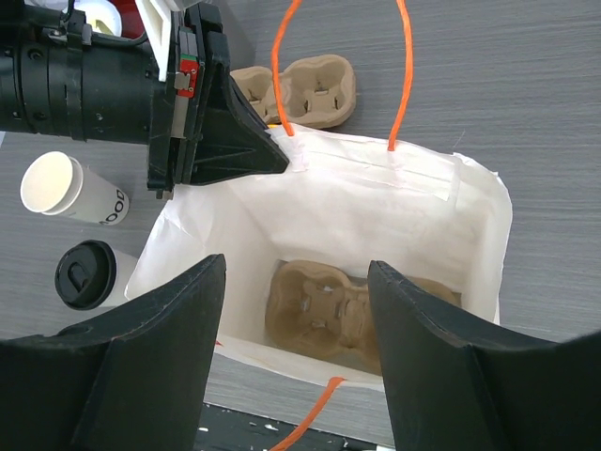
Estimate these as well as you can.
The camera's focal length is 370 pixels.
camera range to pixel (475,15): 0.524 metres
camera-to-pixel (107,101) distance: 0.181 metres
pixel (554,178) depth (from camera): 0.443 metres
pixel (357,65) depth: 0.558 metres
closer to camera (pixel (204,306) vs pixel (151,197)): Pixel (204,306)
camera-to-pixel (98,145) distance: 0.663 metres
